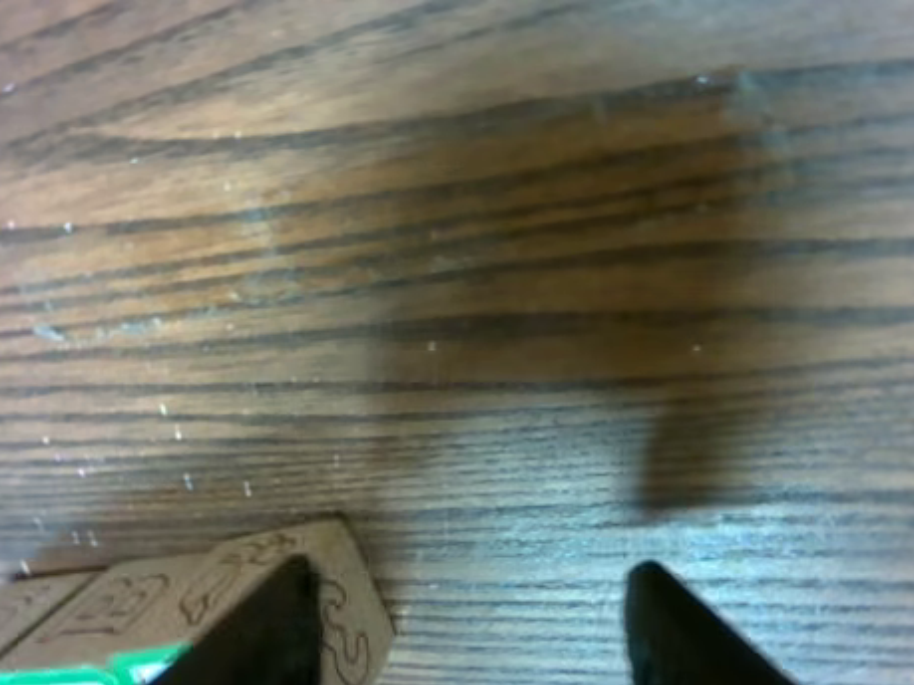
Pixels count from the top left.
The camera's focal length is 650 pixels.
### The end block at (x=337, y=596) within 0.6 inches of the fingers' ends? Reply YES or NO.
NO

